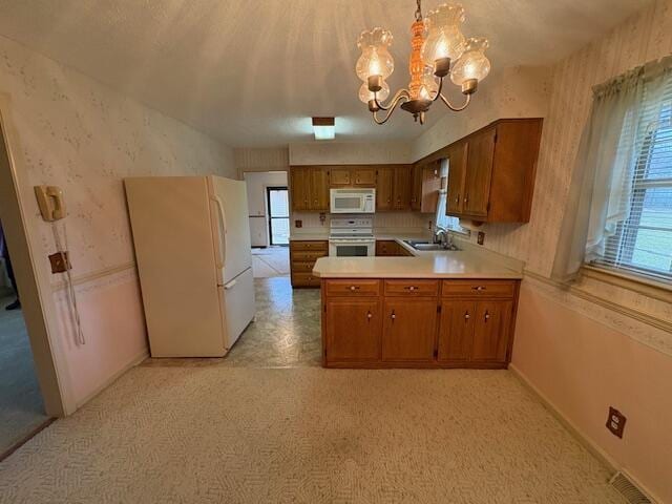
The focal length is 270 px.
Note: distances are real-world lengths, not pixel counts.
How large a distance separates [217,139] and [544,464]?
5078 millimetres

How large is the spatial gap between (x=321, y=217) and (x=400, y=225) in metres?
1.45

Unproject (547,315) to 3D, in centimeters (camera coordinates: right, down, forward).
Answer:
(154, 46, 197)

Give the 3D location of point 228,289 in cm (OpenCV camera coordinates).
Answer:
(-104, 36, 262)

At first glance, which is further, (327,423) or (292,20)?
(327,423)

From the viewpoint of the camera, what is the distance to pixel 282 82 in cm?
221

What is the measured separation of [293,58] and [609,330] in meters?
2.56

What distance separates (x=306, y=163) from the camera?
4.63 meters

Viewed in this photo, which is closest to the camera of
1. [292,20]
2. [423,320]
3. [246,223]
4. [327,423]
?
[292,20]

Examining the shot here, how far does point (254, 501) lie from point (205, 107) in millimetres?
3266

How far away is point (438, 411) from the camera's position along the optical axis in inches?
76.7

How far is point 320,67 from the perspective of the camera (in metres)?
1.98

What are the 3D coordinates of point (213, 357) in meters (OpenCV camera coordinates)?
(-1.19, 1.03, 2.64)

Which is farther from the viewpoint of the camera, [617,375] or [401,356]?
[401,356]

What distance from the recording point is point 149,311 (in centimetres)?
255

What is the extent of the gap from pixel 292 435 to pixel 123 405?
132cm

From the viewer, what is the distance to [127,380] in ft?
7.54

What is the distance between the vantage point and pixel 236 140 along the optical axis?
14.3 ft

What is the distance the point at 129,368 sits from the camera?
8.02 ft

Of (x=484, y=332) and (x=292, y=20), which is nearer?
(x=292, y=20)

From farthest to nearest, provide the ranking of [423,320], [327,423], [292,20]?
[423,320] → [327,423] → [292,20]

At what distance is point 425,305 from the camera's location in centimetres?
230

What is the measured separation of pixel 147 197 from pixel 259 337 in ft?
5.80
